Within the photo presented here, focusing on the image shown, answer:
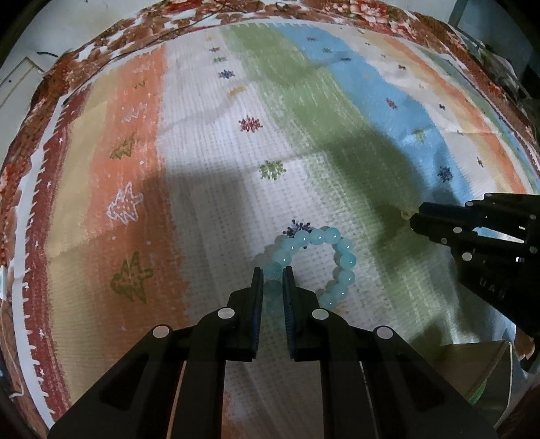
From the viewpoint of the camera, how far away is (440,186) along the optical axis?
171mm

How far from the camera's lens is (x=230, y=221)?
5.97 inches

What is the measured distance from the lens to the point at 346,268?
0.141m

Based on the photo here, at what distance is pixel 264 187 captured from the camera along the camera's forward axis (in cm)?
16.3

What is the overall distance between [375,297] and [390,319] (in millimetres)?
23

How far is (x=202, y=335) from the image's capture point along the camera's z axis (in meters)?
0.063

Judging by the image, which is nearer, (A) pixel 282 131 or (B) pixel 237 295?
(B) pixel 237 295

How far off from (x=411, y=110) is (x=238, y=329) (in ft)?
1.045

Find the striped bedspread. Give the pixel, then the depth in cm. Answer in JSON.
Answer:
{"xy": [207, 188], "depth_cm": 16.1}

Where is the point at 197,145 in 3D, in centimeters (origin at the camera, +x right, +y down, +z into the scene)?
(-6.6, -6.8, 17.7)

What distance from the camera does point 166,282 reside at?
0.131m

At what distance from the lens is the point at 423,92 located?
244 mm

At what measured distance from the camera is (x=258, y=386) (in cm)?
10.5

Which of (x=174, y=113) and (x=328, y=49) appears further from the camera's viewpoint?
(x=328, y=49)

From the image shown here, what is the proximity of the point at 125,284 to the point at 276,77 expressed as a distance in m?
0.279

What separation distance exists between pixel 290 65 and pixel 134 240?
11.48 inches

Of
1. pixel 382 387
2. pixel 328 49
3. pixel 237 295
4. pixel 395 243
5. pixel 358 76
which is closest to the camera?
pixel 382 387

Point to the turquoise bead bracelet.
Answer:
(313, 261)

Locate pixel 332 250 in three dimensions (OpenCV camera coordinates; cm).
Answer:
(4.5, 2.2, 14.5)
